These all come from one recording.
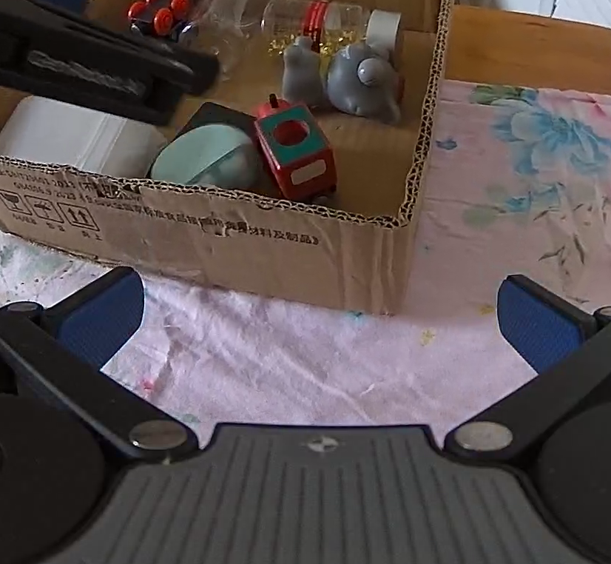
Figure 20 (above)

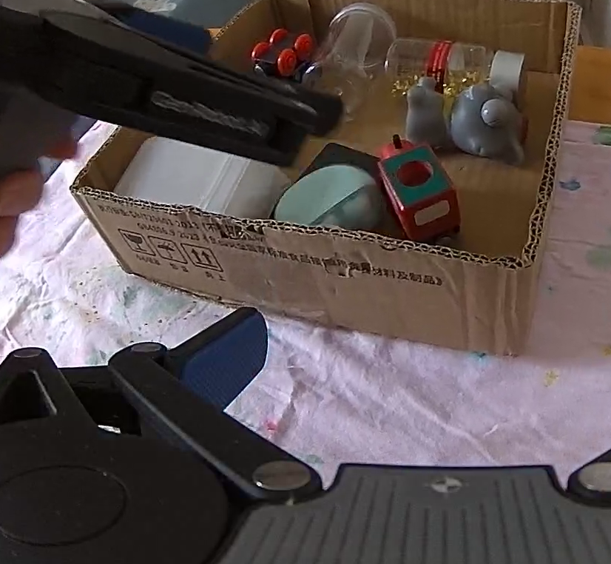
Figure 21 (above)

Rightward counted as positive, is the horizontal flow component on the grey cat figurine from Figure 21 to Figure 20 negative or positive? negative
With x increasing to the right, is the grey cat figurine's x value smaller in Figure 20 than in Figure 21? yes
